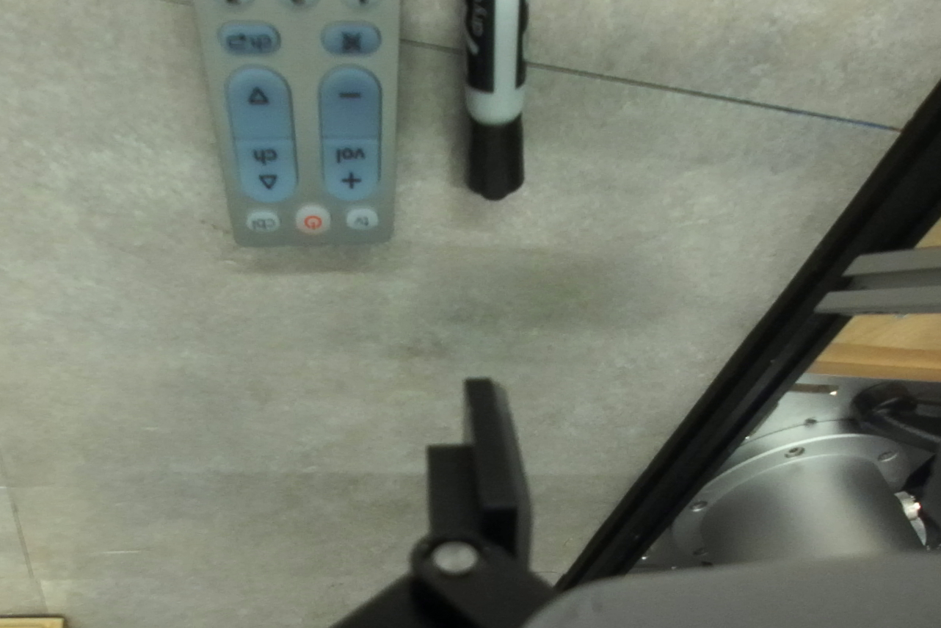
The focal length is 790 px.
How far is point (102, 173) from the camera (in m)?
0.231
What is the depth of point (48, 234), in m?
0.245
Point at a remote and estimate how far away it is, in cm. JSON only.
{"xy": [299, 45], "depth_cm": 18.6}
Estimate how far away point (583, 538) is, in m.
0.444
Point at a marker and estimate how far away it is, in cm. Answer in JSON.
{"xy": [495, 67], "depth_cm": 20.2}
